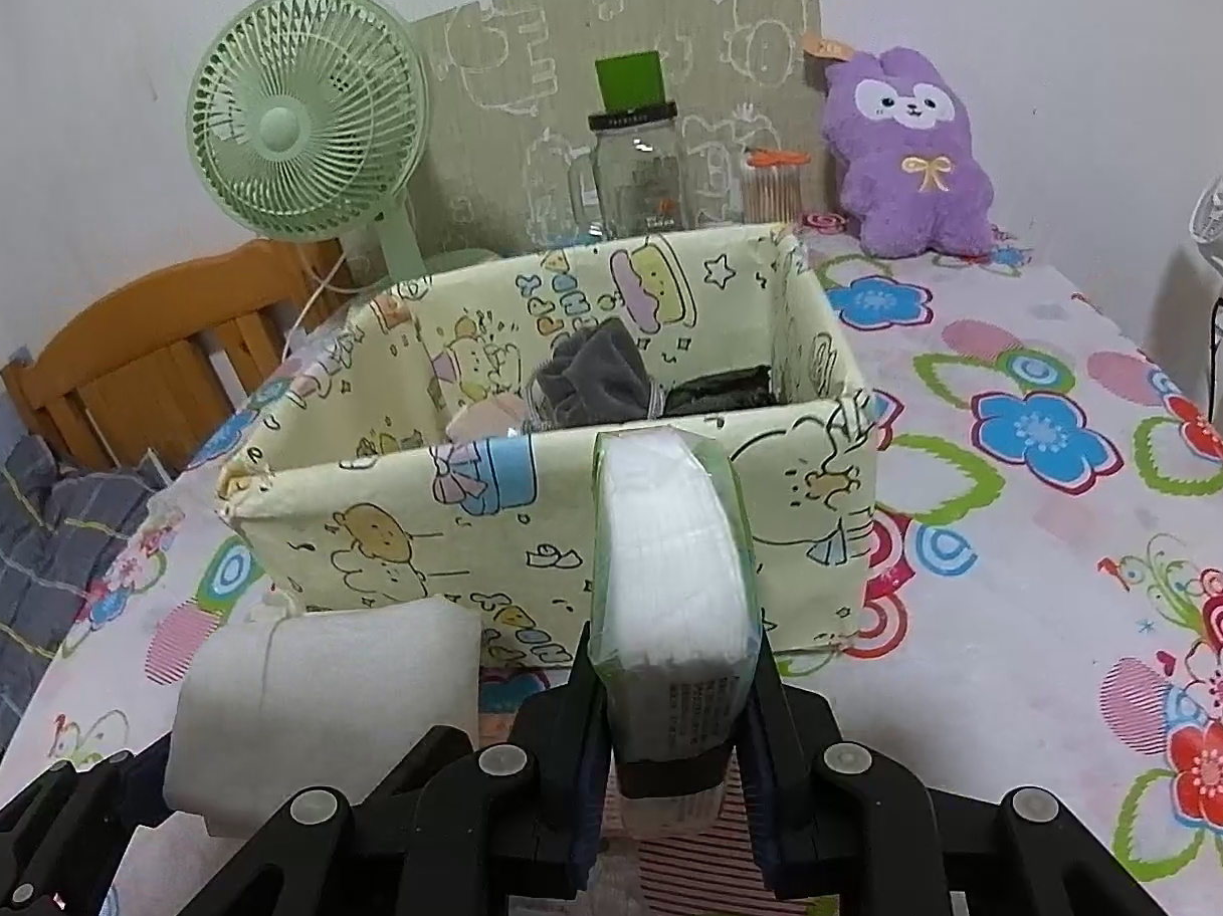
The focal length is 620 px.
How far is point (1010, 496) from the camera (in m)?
0.241
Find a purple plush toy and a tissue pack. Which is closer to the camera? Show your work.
Purple plush toy: pixel (912, 155), depth ≈ 42.7 cm
Tissue pack: pixel (669, 577), depth ≈ 8.8 cm
Comparison: 8.8 < 42.7
Closer: tissue pack
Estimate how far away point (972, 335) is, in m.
0.351
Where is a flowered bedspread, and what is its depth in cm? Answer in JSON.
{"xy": [1129, 501], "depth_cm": 22.4}
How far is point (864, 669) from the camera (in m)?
0.193
